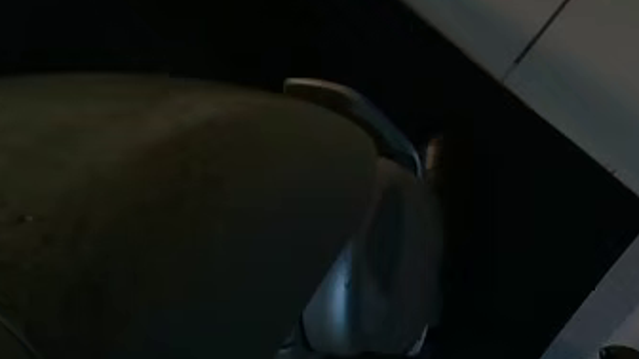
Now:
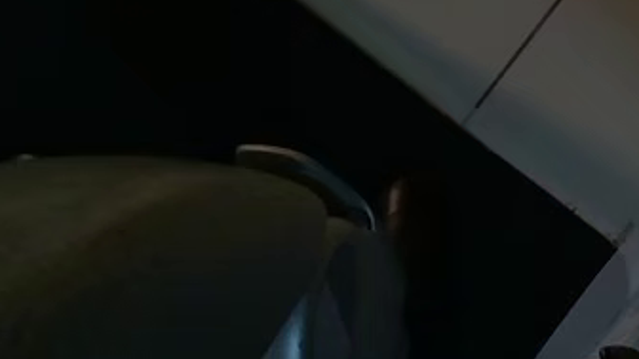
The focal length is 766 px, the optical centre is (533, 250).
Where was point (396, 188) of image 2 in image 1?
[433, 145]
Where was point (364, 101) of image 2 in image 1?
[401, 53]
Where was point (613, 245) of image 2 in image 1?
out of view
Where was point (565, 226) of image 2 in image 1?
[603, 189]
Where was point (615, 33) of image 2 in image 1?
out of view
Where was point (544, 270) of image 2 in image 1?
[580, 233]
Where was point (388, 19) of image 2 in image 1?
out of view
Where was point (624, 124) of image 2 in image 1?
out of view
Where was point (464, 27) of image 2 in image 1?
out of view
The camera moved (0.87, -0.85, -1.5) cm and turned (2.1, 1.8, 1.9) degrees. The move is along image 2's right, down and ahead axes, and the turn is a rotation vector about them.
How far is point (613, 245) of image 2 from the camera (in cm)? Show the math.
Match in image 1: out of view, so can't triangulate
Depth ≈ 64.0 cm
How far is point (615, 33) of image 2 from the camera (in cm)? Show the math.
Match in image 1: out of view, so can't triangulate
Depth ≈ 64.0 cm
